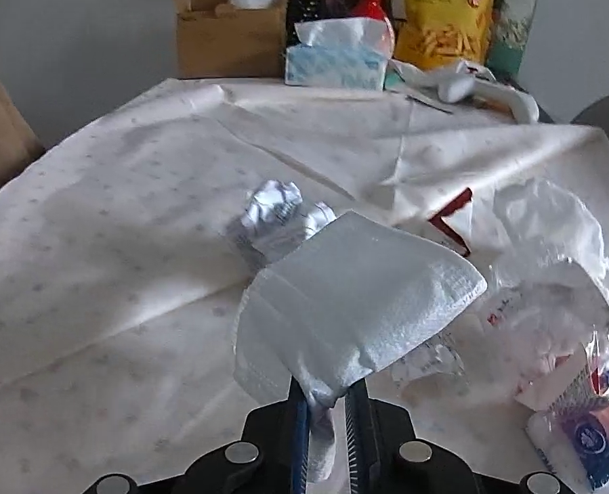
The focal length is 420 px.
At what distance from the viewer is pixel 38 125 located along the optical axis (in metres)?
1.261

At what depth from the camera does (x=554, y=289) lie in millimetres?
189

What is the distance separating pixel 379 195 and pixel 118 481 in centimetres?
29.1

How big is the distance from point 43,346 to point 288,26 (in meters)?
0.552

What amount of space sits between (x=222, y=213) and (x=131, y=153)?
15.5 cm

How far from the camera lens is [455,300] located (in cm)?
11.6

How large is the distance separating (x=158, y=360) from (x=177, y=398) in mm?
27

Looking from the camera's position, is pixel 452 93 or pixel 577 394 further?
pixel 452 93

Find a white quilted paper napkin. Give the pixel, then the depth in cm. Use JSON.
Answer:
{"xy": [359, 303], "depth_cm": 11.9}

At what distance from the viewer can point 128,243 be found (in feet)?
0.914

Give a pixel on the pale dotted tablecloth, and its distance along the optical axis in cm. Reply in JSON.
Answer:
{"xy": [87, 268], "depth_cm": 25.6}

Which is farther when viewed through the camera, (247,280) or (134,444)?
(247,280)

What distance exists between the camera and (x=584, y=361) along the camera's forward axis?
0.545 feet

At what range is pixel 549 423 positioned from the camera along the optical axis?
16.4cm

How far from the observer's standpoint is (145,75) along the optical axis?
1.100m

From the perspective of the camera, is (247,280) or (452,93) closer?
(247,280)

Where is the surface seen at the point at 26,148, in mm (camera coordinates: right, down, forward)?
(-389, -142, 477)

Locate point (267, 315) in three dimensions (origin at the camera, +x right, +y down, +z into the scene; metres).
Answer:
(-0.011, 0.021, 0.124)

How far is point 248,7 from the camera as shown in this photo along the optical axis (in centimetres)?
53.6
